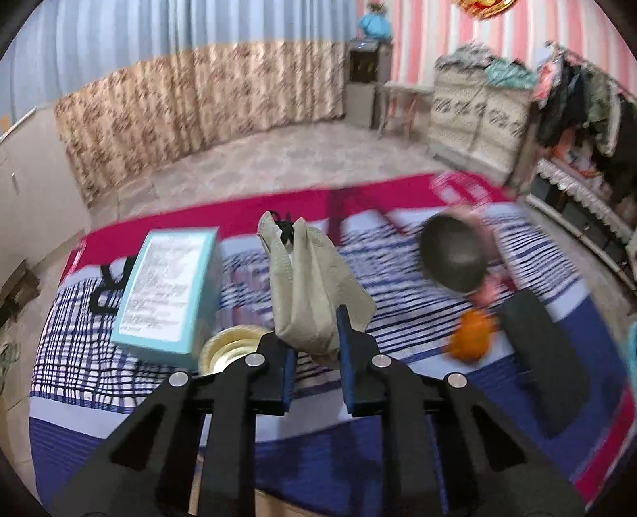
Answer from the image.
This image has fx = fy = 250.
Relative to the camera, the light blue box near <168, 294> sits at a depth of 0.157m.
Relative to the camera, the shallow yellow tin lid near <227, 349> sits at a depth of 0.151m.
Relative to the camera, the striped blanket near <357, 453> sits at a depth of 0.128m.
